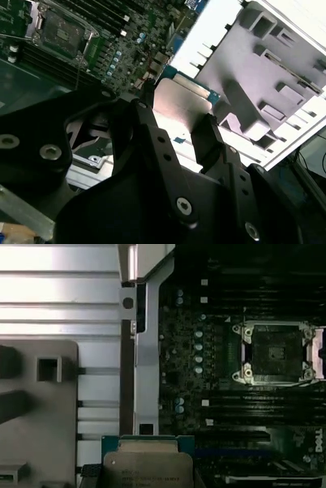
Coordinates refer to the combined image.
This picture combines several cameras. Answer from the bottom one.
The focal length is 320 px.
(1) Which is closest to the camera between the cpu @ x=146, y=482 and the bare socket @ x=272, y=353? Reply in plain English.
Solution: the cpu
(2) If I drew a straight line from the bare socket @ x=272, y=353 to the cpu @ x=146, y=482, how long would it be (mm)? Reply in plain English.
Solution: About 277 millimetres apart.
(3) What is the distance between the camera and pixel x=221, y=354 (mm)? Reply in plain English.
Solution: The depth is 377 millimetres.
(4) Pixel x=70, y=400 and pixel x=140, y=429: which is further from the camera? Reply in plain English.
Solution: Pixel x=70, y=400, I'd say.
(5) Range to pixel x=96, y=418 (mm)? Reply in plain English.
Solution: That's 387 millimetres.
(6) Given 200 millimetres, is pixel x=118, y=425 nearer the camera than that? Return a boolean.
Solution: false
(7) please estimate depth for pixel x=68, y=472
Report lengths in mm. Reply in plain English.
Solution: Maybe 378 millimetres.
